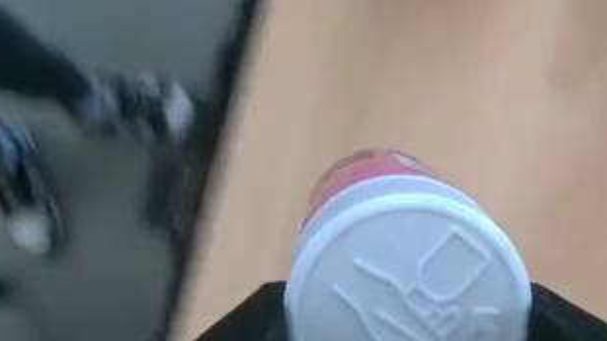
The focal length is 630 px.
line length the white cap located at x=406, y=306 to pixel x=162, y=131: 124 cm.
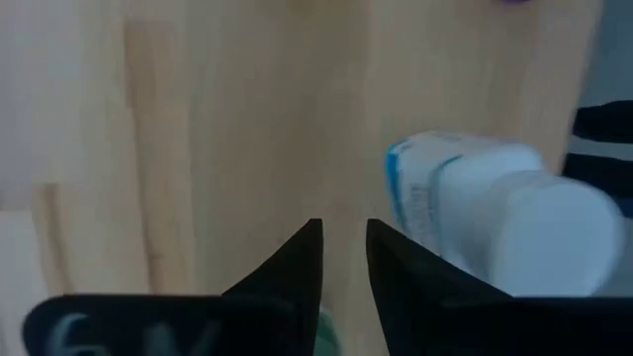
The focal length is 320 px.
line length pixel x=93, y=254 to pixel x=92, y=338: 33 cm.
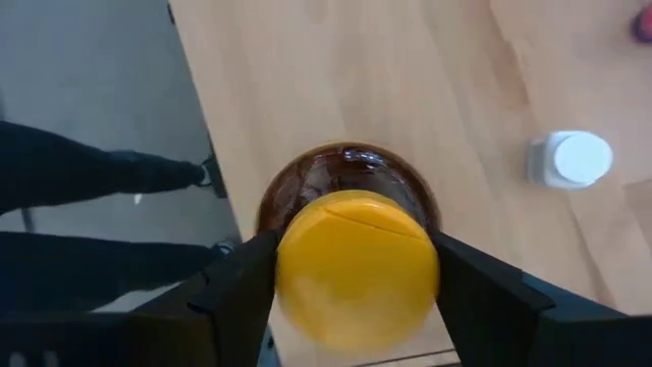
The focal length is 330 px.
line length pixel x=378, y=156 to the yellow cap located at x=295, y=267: 5 cm.
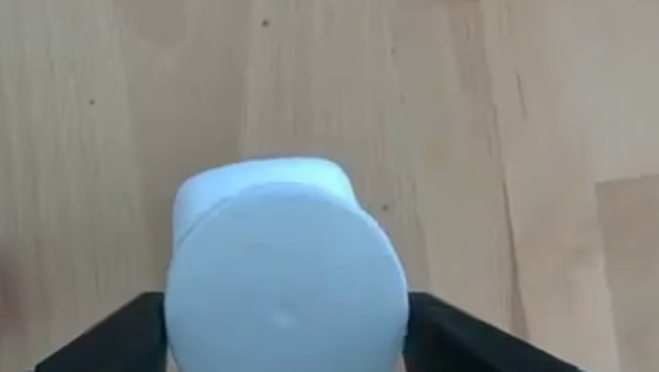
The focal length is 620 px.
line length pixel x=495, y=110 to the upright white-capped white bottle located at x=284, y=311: 27 cm.
